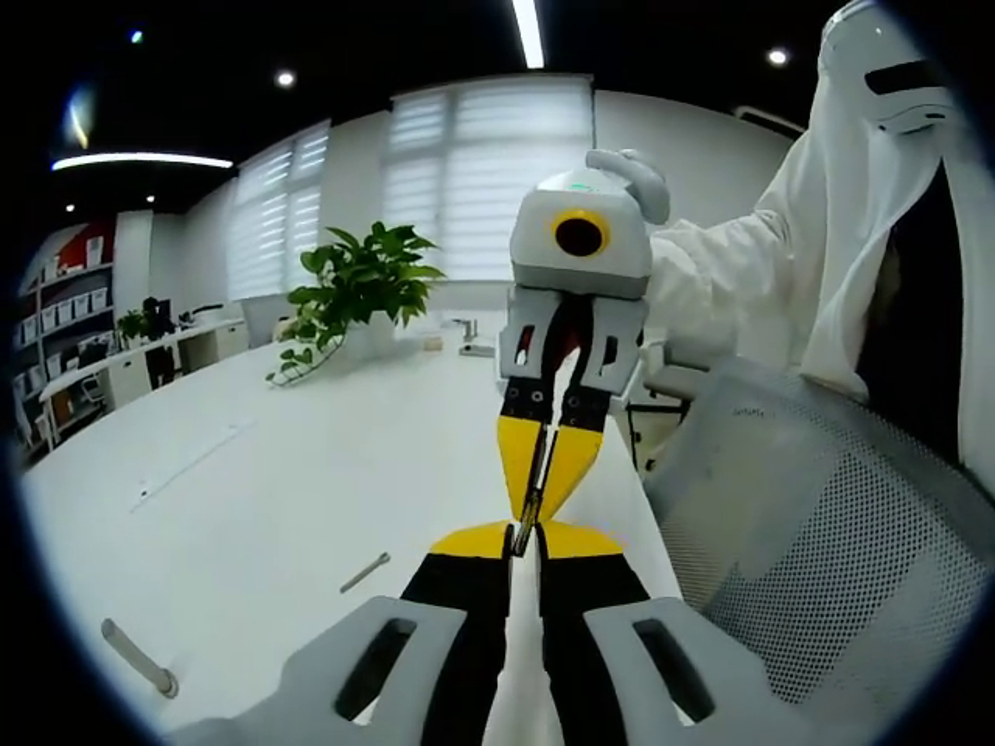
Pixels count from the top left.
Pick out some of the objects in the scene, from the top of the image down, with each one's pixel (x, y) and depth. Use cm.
- white window blind: [460, 160], 205.3 cm
- white window blind: [277, 193], 224.0 cm
- green potted plant: [373, 283], 69.7 cm

